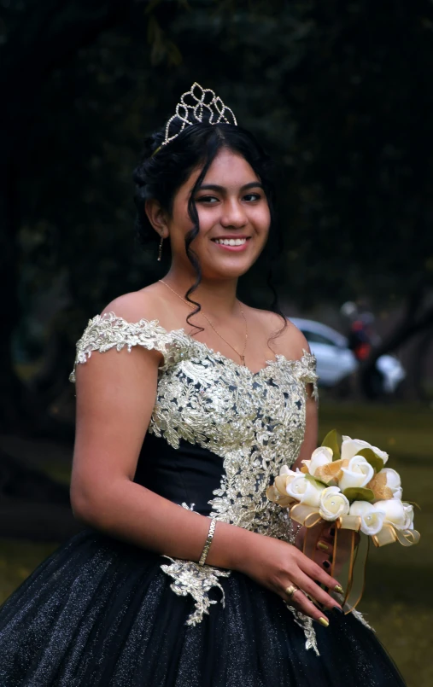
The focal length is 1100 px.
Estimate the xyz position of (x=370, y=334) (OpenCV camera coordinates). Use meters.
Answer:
(4.90, -0.30, 35.12)

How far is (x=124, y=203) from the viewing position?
16.2 m

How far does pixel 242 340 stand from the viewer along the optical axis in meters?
3.31

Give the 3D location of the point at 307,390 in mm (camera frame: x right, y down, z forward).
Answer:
(287, 149, 3496)

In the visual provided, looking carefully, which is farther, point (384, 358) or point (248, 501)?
point (384, 358)

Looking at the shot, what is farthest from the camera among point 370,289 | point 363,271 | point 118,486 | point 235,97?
point 370,289

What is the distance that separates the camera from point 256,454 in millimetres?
3100

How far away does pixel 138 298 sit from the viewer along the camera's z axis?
3.09 meters

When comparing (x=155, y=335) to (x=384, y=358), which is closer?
(x=155, y=335)

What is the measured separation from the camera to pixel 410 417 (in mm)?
24734

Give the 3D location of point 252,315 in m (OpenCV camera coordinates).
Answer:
(0.11, -0.09, 3.48)

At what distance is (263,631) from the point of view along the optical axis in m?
2.86

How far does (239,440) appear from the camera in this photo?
305cm

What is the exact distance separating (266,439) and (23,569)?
17.7ft

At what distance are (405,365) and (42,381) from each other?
17.0 m

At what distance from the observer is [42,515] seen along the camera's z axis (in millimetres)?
9641

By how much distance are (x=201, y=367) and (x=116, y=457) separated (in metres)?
0.39

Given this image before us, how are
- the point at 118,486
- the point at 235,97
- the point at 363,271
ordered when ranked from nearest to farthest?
the point at 118,486 < the point at 235,97 < the point at 363,271

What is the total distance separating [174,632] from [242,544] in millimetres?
282

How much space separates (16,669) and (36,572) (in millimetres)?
317

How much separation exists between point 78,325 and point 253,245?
1659cm

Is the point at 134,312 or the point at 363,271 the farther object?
the point at 363,271

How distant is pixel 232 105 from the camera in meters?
15.4
